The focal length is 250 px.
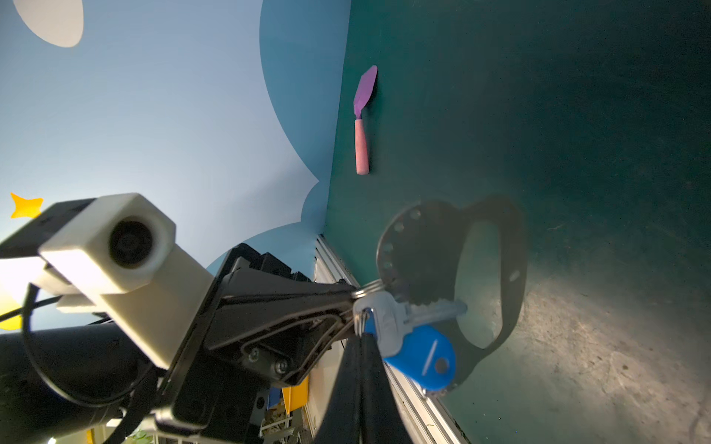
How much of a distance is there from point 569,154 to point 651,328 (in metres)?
0.125

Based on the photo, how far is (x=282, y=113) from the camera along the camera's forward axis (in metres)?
0.647

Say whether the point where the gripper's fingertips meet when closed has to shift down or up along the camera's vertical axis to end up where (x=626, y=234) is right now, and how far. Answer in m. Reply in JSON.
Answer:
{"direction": "up", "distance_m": 0.029}

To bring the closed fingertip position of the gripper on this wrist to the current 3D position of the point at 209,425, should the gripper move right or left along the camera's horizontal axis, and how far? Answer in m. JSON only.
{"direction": "left", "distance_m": 0.066}

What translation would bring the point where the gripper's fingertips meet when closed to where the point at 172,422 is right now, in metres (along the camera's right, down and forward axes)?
(-0.075, 0.034, 0.008)

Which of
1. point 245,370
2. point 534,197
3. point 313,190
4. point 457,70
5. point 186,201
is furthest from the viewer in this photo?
point 313,190

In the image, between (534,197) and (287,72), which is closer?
(534,197)

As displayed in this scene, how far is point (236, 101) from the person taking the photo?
0.597 m

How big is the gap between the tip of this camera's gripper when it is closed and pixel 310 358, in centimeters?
6.2

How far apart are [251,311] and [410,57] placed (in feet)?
1.324

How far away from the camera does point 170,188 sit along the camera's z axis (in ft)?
1.934

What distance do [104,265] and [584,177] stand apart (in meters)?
0.296

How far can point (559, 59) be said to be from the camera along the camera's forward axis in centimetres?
21.5

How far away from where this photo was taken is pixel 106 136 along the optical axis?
1.691 ft

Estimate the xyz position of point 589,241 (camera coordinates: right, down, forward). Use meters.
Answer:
(0.181, 0.029, 0.195)

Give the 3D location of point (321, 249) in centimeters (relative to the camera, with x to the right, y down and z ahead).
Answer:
(-11.0, 13.2, 75.0)

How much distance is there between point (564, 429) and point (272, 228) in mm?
674

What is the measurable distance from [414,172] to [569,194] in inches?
7.85

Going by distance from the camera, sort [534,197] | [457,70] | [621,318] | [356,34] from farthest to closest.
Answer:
[356,34], [457,70], [534,197], [621,318]

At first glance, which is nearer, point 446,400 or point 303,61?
point 446,400

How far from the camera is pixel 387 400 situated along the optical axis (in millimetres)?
64

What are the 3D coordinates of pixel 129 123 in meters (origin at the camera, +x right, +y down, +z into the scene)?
(-0.483, -0.156, 0.526)

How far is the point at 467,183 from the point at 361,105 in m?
0.283

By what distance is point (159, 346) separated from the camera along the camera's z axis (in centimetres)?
11.9

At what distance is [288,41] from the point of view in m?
0.608

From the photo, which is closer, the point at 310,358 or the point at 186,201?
the point at 310,358

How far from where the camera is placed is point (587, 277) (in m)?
0.195
